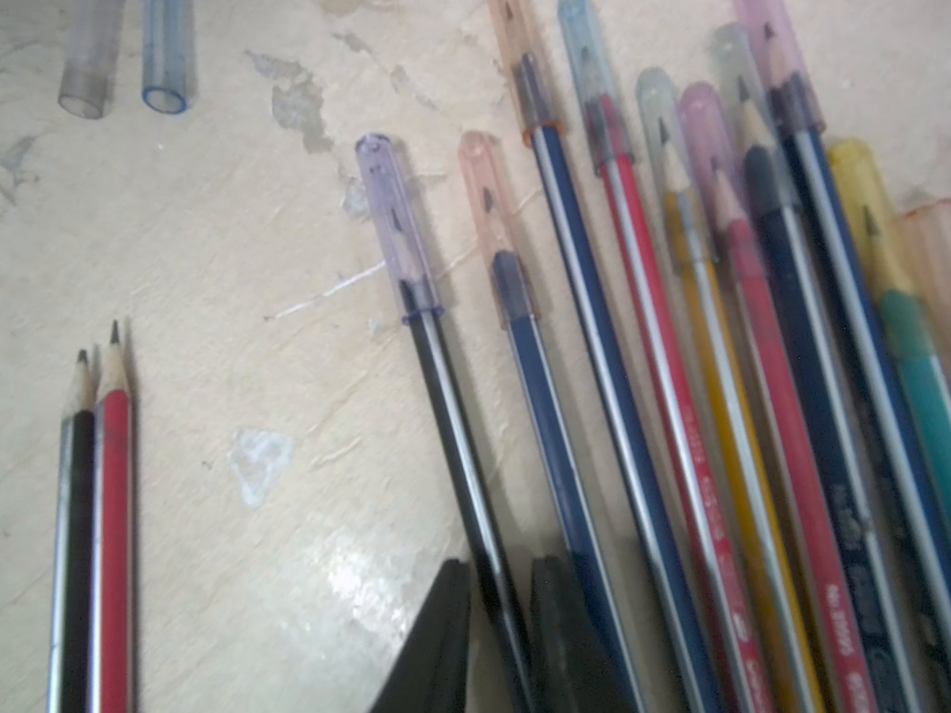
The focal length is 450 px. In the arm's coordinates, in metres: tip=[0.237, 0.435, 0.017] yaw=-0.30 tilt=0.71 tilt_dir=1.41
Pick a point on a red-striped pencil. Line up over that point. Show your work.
Red-striped pencil: pixel (112, 518)
Going straight down, the gripper lands at: (503, 592)
Error right in the picture ≈ -0.095 m
Error up in the picture ≈ 0.012 m
Picture right, in the arm's axes = (cos(yaw), sin(yaw)) = (cos(-0.30), sin(-0.30)) = (0.955, -0.296)
Picture up, in the arm's axes = (-sin(yaw), cos(yaw)) = (0.296, 0.955)
Move = error right × picture right + error up × picture up = -0.095 × (0.955, -0.296) + 0.012 × (0.296, 0.955) = (-0.087, 0.040) m
Goal = tip + move = (0.237, 0.435) + (-0.087, 0.040) = (0.150, 0.475) m
Length of the move = √((-0.087)² + 0.040²) = 0.096 m
Lined up to begin with (within 0.02 m)? 0.096 ≥ 0.02, so no
